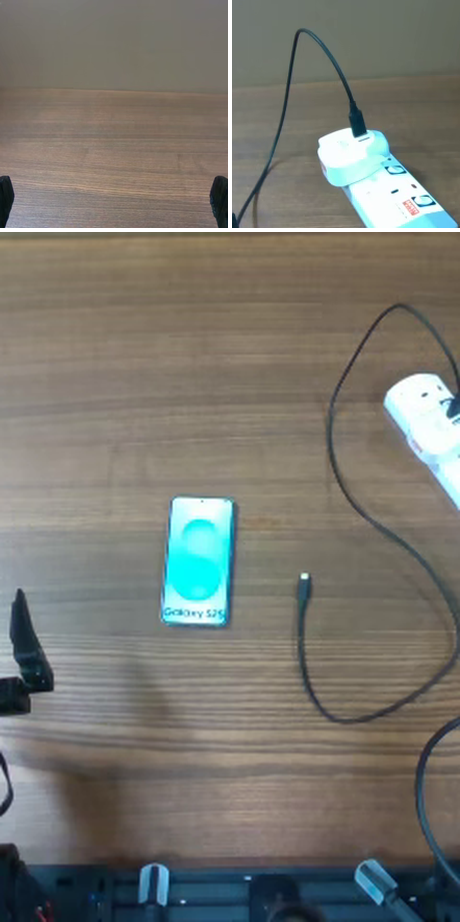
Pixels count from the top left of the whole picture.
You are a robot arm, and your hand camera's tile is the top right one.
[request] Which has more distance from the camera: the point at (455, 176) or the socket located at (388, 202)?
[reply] That's the point at (455, 176).
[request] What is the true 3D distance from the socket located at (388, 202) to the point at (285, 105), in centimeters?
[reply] Roughly 31.4 centimeters in a straight line.
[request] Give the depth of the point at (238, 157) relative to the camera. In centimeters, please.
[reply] Around 46.6 centimeters.
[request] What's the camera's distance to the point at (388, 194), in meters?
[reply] About 0.318 meters from the camera.
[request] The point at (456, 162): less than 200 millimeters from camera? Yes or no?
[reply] no
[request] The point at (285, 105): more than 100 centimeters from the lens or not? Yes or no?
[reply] no
